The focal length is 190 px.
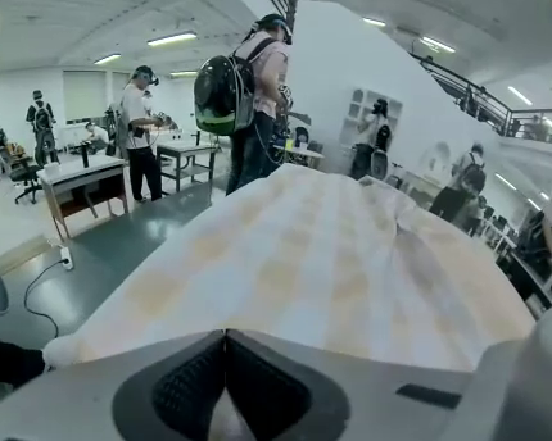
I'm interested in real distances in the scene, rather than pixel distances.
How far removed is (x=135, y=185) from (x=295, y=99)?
358.2 cm

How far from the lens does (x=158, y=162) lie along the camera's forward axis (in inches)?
76.14

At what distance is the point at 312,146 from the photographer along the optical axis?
389.3cm

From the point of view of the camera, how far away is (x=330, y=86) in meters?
3.581

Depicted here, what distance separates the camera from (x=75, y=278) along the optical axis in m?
0.720

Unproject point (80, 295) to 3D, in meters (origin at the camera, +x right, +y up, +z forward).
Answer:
(-1.042, -0.404, 0.665)

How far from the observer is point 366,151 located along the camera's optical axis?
10.176 ft

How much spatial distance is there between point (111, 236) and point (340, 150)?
4.079m

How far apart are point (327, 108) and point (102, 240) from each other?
4.283 m

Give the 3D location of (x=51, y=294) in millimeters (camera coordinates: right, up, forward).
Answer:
(-1201, -395, 568)

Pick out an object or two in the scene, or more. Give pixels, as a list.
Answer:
- tablecloth (329, 269)

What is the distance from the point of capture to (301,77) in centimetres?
369.4

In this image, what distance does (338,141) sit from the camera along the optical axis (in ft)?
12.745

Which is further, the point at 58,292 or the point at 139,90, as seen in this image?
the point at 139,90

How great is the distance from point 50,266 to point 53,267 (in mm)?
31

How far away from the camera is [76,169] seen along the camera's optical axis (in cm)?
87.4
